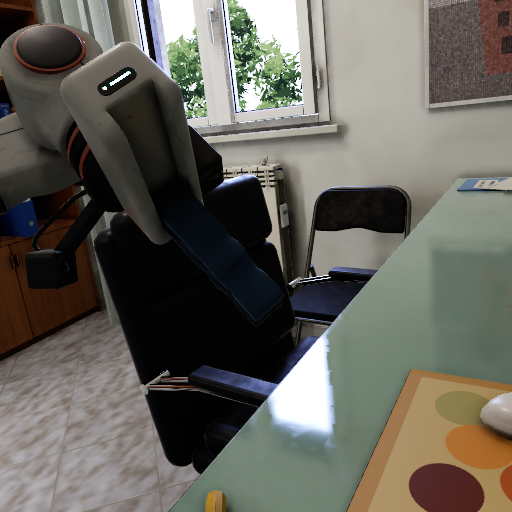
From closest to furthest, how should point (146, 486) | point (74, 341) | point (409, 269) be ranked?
point (409, 269) → point (146, 486) → point (74, 341)

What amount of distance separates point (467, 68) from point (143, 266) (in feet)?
4.575

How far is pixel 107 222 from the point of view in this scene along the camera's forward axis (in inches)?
99.71

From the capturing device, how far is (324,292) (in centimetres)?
169.6

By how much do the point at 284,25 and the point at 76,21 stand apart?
30.660 metres

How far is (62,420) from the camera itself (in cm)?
192.6

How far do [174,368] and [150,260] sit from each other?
227mm

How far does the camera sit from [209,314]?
1055mm

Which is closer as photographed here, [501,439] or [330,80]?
[501,439]

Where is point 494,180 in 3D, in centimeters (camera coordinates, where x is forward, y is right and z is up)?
(164.0, 82.4, 26.1)

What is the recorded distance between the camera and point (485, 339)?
61.7 centimetres

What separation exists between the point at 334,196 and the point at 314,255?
0.444 metres

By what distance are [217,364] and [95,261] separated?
2158 mm

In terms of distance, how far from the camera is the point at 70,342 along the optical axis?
2651mm

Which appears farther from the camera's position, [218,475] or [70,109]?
[218,475]

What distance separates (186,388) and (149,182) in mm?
635

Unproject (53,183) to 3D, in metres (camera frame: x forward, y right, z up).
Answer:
(0.364, -0.155, 0.056)

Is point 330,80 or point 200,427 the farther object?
point 330,80

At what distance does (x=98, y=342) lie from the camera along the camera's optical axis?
260.9cm

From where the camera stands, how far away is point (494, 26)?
5.234 ft

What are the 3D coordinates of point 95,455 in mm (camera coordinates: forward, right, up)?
(1693, -572, -711)

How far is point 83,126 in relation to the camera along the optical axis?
0.222m

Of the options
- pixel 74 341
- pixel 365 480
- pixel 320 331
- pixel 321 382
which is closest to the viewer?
pixel 365 480
